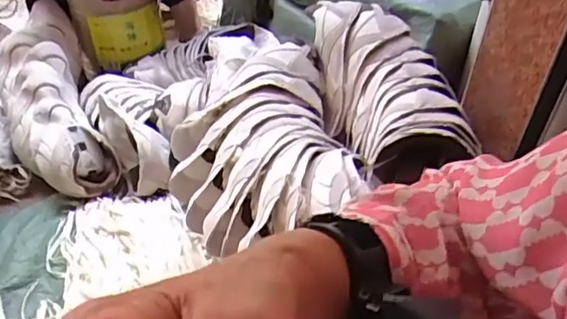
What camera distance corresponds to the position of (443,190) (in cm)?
35.5

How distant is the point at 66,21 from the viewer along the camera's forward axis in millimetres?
1359

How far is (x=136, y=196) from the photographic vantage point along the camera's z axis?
1091mm

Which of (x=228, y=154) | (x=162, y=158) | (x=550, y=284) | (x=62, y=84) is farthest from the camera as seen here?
(x=62, y=84)

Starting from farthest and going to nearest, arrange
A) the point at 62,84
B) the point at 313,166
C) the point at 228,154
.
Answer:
the point at 62,84, the point at 228,154, the point at 313,166

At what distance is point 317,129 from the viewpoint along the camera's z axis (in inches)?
34.07

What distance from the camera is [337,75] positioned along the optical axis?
925 mm

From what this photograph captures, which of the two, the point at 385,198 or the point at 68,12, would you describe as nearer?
the point at 385,198

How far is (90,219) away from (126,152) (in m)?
0.215

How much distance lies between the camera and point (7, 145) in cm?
114.5

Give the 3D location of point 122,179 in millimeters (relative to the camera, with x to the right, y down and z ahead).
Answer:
(-327, 42, 1166)

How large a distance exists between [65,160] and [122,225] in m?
0.164

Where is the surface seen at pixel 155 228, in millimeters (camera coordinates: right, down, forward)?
(-227, 123, 1017)

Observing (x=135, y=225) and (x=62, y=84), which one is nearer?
(x=135, y=225)

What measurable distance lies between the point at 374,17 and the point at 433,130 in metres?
0.249

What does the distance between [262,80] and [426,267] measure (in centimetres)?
65.3

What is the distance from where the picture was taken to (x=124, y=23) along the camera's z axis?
1.383 meters

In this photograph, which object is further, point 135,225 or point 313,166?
point 135,225

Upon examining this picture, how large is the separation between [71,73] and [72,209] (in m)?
0.389

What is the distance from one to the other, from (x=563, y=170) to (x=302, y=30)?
0.989m

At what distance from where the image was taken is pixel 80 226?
1.021 meters

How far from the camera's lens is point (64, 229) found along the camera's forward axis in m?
1.028

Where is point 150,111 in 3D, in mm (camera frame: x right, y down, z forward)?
(-274, -99, 1188)
